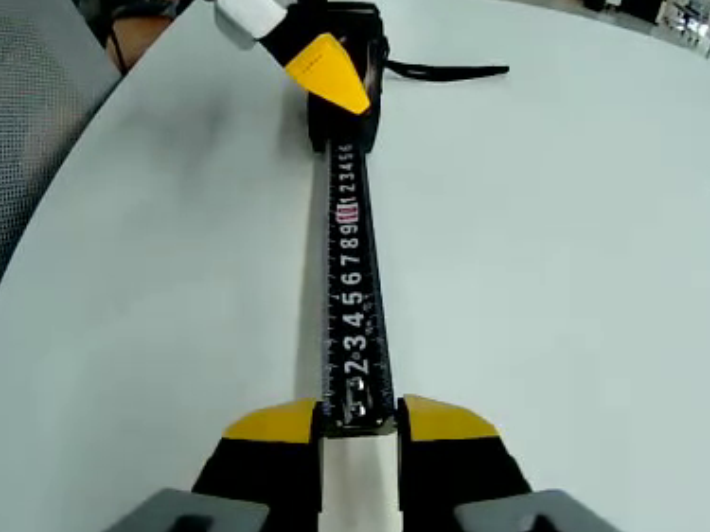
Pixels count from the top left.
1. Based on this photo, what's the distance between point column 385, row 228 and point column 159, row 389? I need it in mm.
Approx. 142 mm
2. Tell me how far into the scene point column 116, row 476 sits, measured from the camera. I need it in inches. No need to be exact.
Approx. 5 in
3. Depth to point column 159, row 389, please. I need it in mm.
Approx. 158 mm
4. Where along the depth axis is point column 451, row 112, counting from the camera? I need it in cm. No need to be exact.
Approx. 29 cm
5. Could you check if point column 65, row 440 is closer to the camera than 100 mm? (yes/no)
No
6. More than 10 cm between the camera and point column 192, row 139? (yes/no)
Yes
